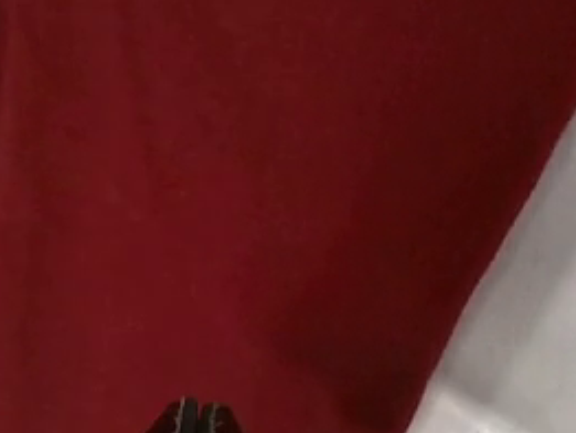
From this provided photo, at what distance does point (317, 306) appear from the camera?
0.164 metres

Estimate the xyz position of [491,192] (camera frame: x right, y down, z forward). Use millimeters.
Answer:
(32, -3, 139)

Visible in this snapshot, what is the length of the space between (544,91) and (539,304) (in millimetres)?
35

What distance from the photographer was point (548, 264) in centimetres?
14.0

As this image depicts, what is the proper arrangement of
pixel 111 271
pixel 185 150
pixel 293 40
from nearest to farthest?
pixel 293 40
pixel 185 150
pixel 111 271

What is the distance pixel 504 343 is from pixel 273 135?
0.055m

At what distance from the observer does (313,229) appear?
15.9 centimetres

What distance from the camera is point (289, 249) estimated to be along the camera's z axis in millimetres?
164

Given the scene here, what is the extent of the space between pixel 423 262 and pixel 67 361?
4.26 inches

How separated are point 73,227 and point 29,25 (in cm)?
4.5

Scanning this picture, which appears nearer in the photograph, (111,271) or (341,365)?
(341,365)

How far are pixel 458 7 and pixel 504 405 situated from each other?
0.068m

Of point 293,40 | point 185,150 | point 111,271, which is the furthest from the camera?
point 111,271

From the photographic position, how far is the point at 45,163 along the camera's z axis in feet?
0.638

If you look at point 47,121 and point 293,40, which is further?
point 47,121

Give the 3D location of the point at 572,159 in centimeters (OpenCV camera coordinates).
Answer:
(4.2, -0.8, 13.4)

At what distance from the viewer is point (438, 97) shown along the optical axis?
13.8 cm

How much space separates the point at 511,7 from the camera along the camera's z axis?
128 mm

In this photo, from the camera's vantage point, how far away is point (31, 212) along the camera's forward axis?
0.201 m

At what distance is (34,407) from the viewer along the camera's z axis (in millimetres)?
225

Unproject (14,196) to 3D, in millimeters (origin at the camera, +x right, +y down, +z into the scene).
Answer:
(-65, -5, 201)

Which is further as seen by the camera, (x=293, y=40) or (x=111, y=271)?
(x=111, y=271)

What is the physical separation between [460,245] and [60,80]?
0.304 ft
